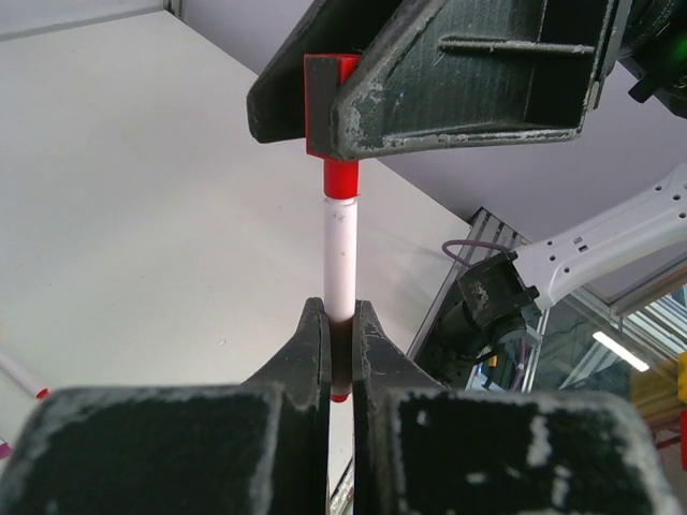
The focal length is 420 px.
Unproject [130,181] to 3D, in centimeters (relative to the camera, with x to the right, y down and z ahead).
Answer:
(-27.0, -9.5, 51.7)

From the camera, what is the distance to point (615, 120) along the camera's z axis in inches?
23.99

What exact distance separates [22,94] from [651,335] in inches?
40.97

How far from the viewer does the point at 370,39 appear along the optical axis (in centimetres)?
11.7

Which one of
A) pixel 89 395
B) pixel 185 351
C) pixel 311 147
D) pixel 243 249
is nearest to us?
pixel 89 395

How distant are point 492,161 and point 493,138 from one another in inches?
25.98

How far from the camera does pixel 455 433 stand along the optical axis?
0.033 meters

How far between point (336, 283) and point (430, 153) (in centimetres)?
69.6

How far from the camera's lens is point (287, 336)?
0.473 m

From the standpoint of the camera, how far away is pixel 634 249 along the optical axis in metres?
0.402

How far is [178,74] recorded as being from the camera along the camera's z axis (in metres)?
0.683

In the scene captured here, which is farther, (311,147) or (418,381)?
(311,147)

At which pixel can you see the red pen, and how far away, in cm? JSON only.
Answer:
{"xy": [341, 252], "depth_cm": 11.3}

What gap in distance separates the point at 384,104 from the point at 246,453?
0.260 ft

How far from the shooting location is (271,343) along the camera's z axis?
460 millimetres

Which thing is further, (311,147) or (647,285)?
(647,285)

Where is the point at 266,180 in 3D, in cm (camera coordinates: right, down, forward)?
(-11.7, -11.4, 61.1)

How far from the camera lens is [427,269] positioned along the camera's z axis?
0.627m
